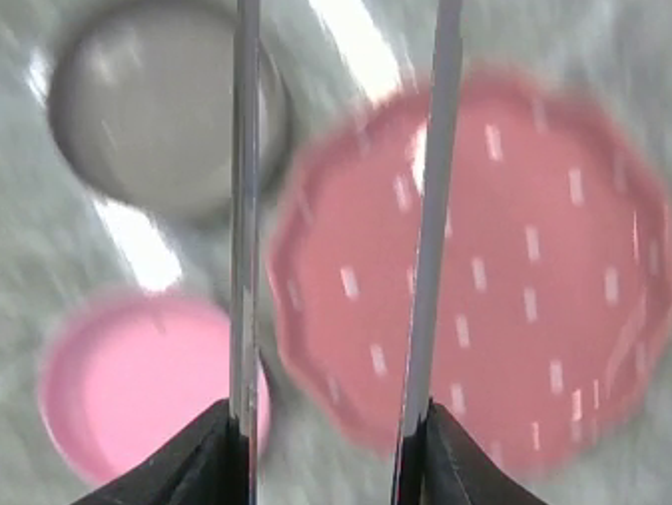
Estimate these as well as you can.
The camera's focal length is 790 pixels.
Question: Is distance camera to point x=563, y=412 smaller than 0.6m? Answer yes or no.
Answer: Yes.

Question: Depth reading at point x=82, y=368?
Answer: 0.400m.

Question: Report the depth value at point x=318, y=500.
Answer: 0.404m.

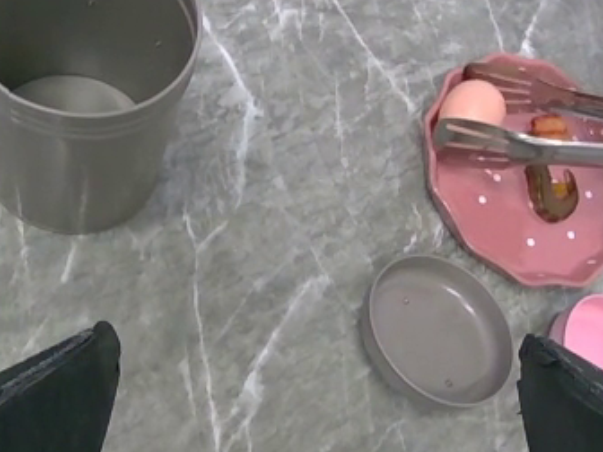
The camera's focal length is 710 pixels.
Question: Is distance camera to point x=255, y=198 smaller than 1m? Answer yes or no.
Answer: Yes.

Question: Depth reading at point x=185, y=302?
Answer: 0.446m.

Question: Report the depth value at point x=323, y=399.
Answer: 0.452m.

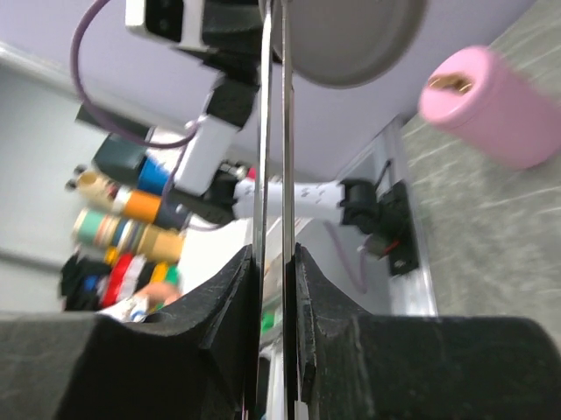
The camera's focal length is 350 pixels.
Question: Is distance camera to point x=88, y=185 smaller than 5.6m? Answer yes or no.
Answer: Yes.

Question: Depth reading at point x=517, y=230?
Answer: 0.468m.

Question: Report the depth value at point x=169, y=224.
Answer: 2.583m.

